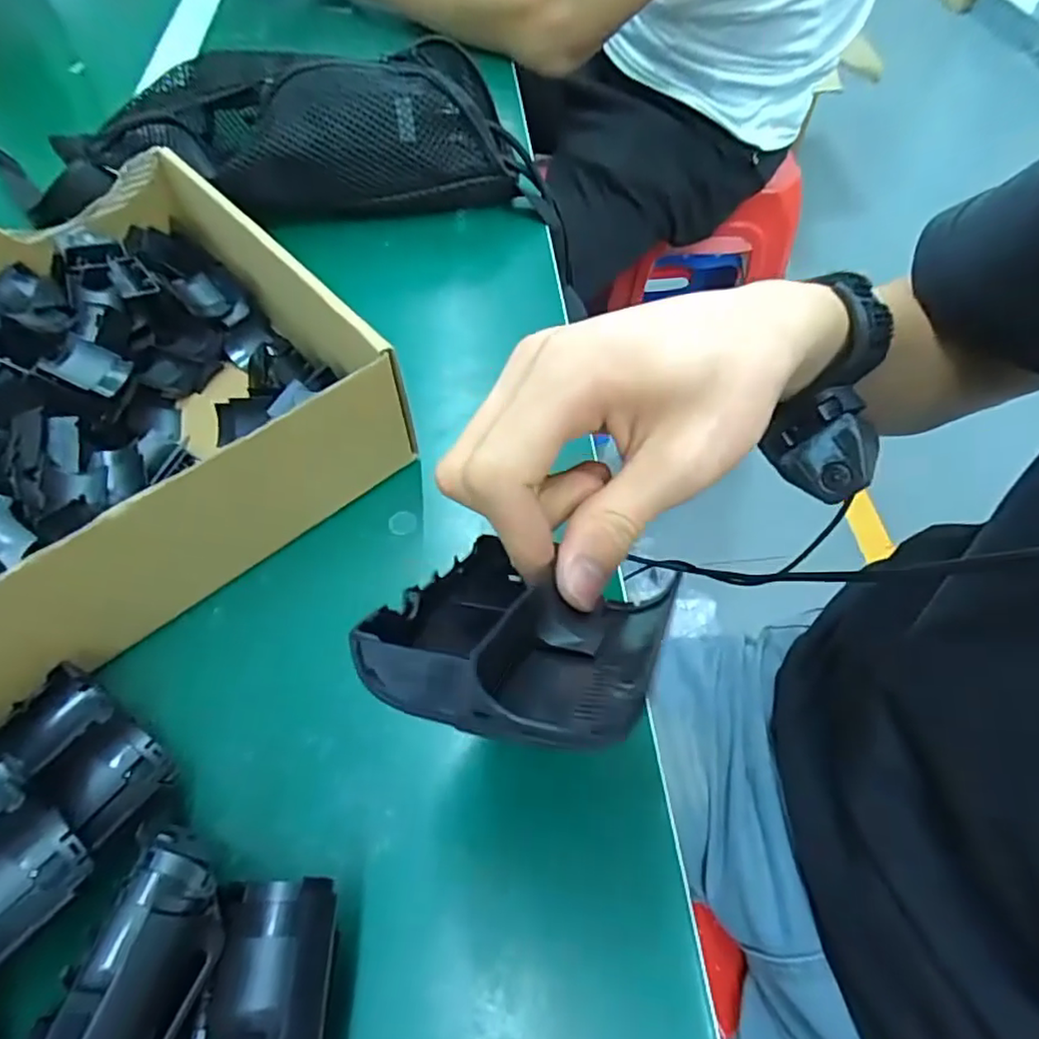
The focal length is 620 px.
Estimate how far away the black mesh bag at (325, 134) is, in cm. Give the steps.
Endpoints: (51, 141), (539, 172)
True size ≈ 33.1 cm
Apparent size = √((539 - 51)² + (172 - 141)²) = 489 px
Distance from the camera = focal length × true size / apparent size = 620 × 33.1 / 489 = 42.0 cm
